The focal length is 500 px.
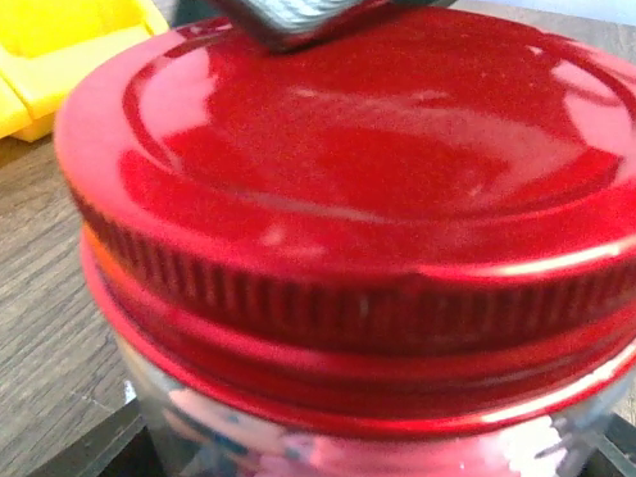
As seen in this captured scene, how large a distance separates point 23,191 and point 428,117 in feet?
0.755

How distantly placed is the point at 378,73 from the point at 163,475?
6.8 centimetres

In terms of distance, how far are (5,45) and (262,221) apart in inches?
17.19

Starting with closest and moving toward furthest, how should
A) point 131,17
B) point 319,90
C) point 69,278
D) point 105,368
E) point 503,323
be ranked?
point 503,323 → point 319,90 → point 105,368 → point 69,278 → point 131,17

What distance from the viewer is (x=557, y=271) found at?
0.127ft

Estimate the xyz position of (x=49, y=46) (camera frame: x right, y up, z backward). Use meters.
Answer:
(-0.194, 0.139, -0.372)

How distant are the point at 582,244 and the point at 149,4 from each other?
1.161 feet

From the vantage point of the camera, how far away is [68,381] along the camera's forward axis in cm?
15.9

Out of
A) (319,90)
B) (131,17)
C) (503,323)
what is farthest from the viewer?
(131,17)

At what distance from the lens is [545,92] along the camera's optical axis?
62 millimetres

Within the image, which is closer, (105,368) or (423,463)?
(423,463)

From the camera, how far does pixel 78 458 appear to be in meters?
0.067

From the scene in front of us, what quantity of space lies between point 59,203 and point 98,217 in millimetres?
206

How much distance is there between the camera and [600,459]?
6.5 cm

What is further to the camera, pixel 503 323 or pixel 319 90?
pixel 319 90

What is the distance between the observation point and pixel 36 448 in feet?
0.467

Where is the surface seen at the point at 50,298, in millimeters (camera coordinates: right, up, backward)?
(-94, -21, -185)

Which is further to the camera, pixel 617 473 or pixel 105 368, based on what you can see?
pixel 105 368

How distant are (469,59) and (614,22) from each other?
0.671 metres

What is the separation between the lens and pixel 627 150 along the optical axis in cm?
5.1

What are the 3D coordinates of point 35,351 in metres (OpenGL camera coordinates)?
(-0.090, -0.036, -0.167)

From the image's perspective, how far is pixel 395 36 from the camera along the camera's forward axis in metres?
0.073

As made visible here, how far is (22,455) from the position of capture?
5.55 inches
